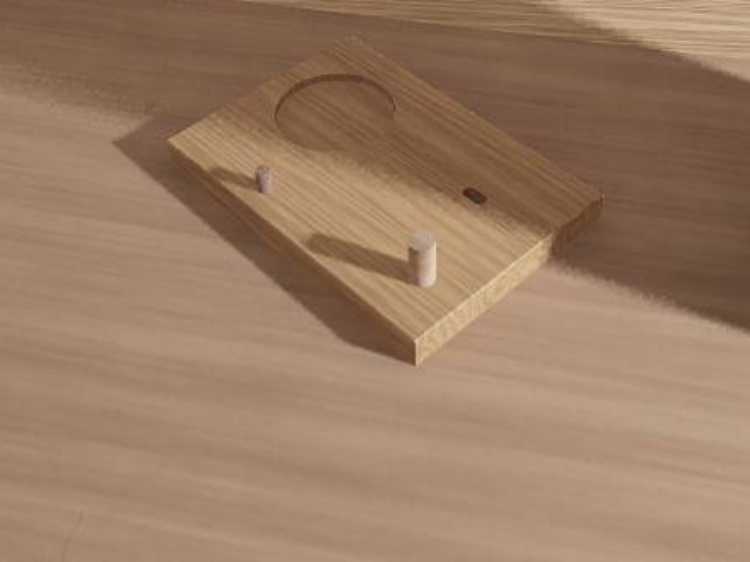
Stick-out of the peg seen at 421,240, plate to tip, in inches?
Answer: About 0.6 inches
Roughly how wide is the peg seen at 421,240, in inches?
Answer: About 0.3 inches
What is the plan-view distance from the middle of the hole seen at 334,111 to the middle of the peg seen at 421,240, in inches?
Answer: About 3.1 inches
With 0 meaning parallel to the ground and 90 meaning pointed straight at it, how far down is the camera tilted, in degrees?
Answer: About 49 deg
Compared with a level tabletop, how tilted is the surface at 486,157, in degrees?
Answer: About 0 deg
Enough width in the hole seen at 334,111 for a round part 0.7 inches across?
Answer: Yes
